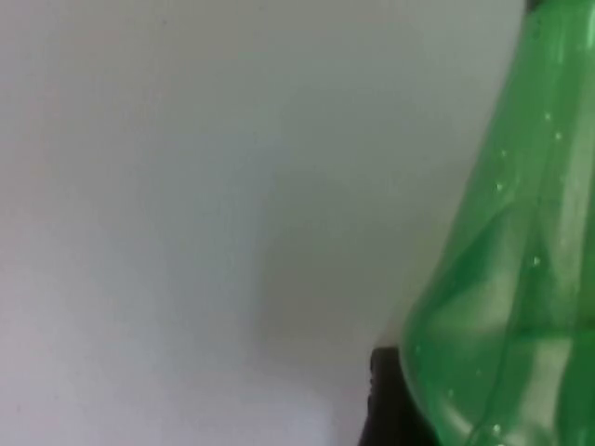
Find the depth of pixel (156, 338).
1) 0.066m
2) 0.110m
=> 2
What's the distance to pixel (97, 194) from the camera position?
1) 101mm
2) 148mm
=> 1
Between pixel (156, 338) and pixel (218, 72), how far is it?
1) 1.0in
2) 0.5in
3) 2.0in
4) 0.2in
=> 3
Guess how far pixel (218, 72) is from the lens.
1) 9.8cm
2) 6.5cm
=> 1
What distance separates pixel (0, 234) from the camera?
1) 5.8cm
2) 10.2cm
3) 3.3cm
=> 2
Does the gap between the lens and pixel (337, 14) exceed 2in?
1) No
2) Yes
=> 2
